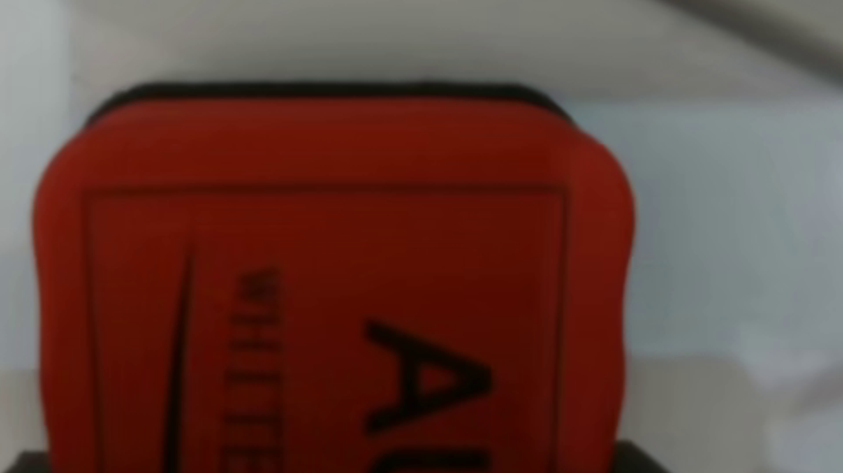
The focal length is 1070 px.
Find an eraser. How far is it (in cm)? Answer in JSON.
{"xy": [329, 370], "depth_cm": 10.7}
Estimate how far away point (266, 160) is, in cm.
10.2
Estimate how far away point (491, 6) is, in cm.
11.1
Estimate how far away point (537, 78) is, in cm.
11.5
